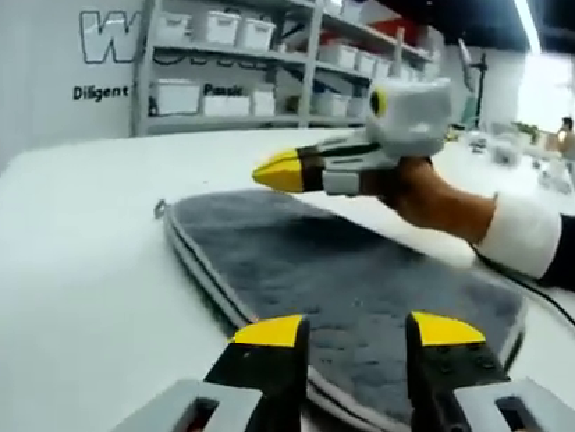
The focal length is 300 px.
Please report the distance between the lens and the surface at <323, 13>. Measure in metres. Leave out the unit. 2.4
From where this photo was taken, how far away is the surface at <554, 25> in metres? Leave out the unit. 2.4
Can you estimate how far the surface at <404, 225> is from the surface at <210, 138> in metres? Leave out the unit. 0.7
